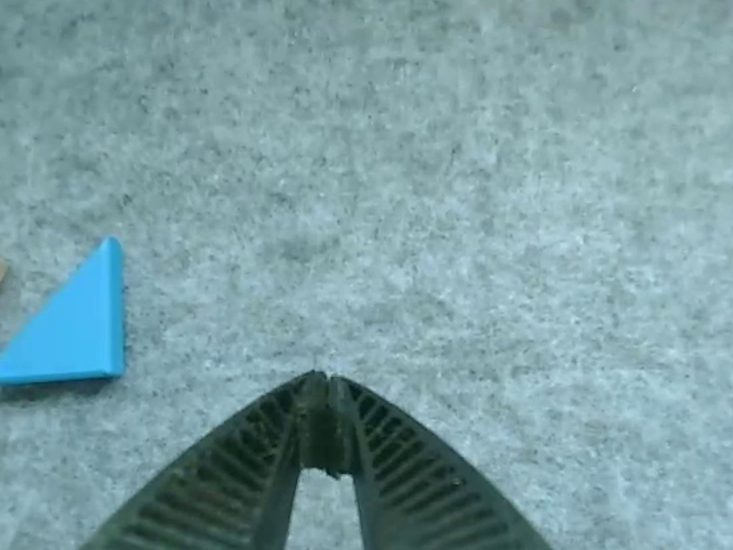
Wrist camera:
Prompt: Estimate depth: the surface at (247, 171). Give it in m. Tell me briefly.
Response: The surface at (247, 171) is at a depth of 0.164 m.

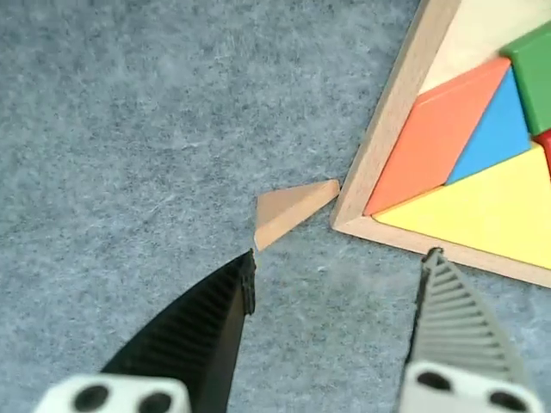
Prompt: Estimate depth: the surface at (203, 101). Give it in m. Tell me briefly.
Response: The surface at (203, 101) is at a depth of 0.148 m.

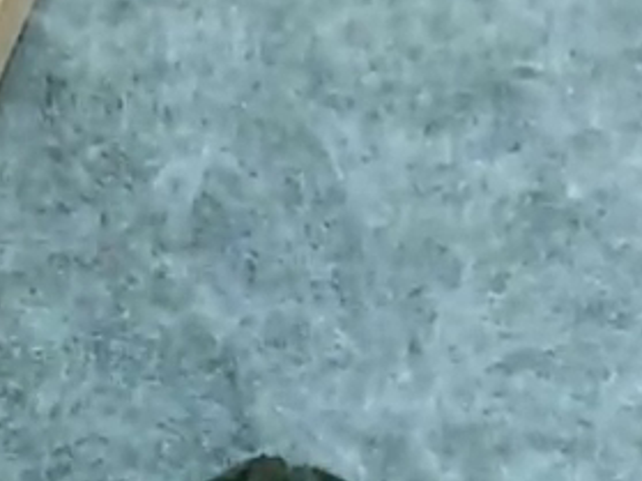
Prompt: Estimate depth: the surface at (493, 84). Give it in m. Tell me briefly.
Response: The surface at (493, 84) is at a depth of 0.152 m.

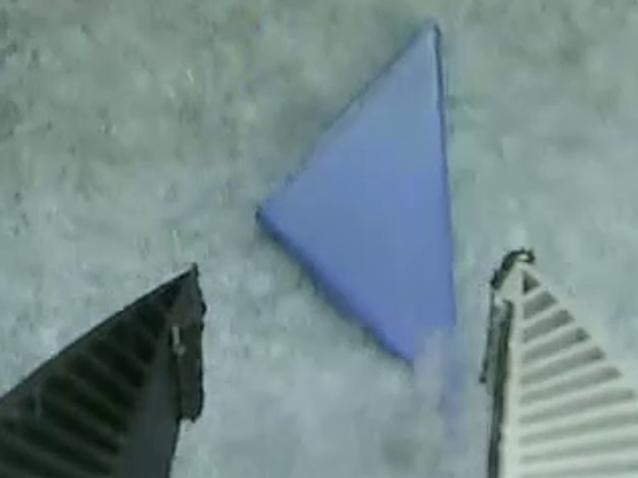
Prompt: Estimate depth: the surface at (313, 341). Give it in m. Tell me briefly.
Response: The surface at (313, 341) is at a depth of 0.167 m.

